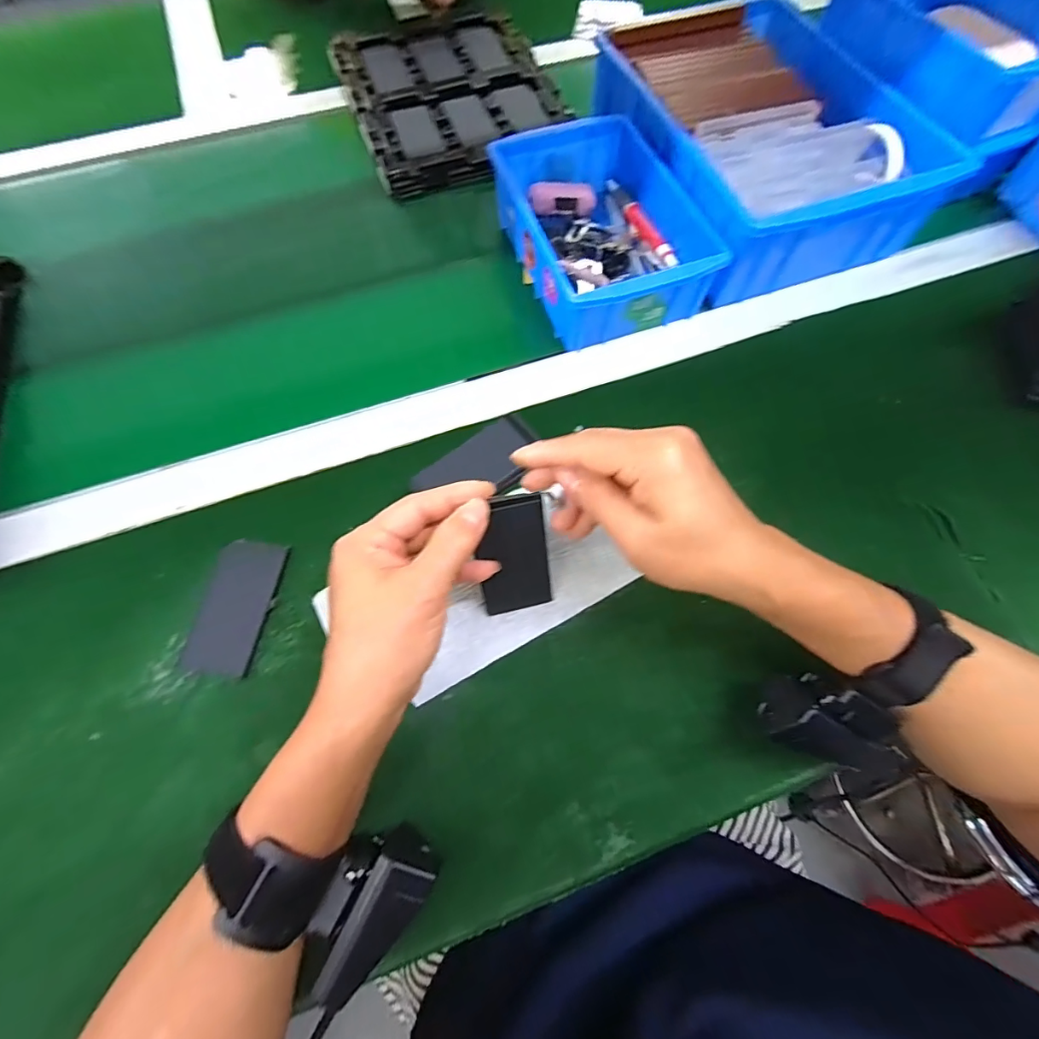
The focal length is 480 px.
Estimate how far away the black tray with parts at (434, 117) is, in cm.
53.8
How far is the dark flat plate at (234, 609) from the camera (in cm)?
31.5
